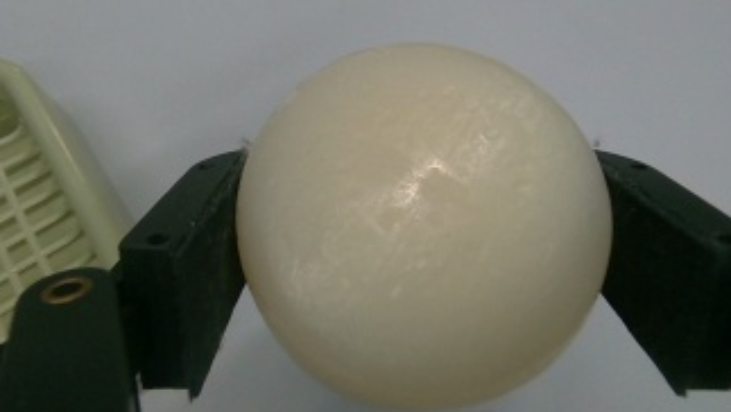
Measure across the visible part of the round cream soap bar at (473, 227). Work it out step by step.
Physical size ≈ 5.8 cm
Edges: (238, 227), (609, 227)
Apparent size = 609 - 238 = 371 px
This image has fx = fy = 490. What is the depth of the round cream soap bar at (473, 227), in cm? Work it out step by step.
Depth = focal length · physical size / apparent size = 490 · 5.8 / 371 = 7.7 cm
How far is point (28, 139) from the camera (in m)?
0.172
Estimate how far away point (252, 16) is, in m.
0.229
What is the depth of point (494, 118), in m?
0.076
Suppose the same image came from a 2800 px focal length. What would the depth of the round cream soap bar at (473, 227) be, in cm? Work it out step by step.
Depth = focal length · physical size / apparent size = 2800 · 5.8 / 371 = 43.8 cm
